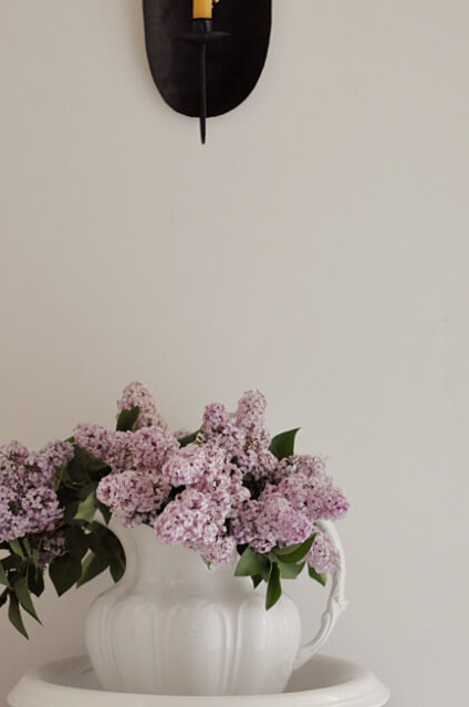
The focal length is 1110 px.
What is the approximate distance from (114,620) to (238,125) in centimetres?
65

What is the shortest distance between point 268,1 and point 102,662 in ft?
2.75

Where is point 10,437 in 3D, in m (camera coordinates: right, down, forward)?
(-0.28, 0.11, 1.40)

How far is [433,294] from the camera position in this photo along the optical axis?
1422 mm

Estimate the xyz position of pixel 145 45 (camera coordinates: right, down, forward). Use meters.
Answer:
(-0.12, -0.40, 1.43)

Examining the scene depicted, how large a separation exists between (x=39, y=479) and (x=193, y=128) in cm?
53

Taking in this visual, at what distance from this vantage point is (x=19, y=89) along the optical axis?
4.70 feet

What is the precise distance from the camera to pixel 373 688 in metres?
1.15

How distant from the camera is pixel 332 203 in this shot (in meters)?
1.43

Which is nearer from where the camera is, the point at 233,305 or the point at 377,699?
the point at 377,699

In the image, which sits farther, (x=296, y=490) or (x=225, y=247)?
(x=225, y=247)

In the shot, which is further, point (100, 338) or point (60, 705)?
point (100, 338)

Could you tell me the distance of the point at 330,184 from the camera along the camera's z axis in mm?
1429

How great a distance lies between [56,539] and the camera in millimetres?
1176

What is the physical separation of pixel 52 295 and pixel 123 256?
0.10 meters

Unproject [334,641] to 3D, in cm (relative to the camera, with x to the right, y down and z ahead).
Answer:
(12, 36, 139)

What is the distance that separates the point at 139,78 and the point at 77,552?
0.63 metres

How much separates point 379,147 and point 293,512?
1.88 ft

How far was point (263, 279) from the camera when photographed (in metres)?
1.42

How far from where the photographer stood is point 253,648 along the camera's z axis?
1120 millimetres

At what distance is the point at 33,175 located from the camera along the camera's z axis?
1.43m
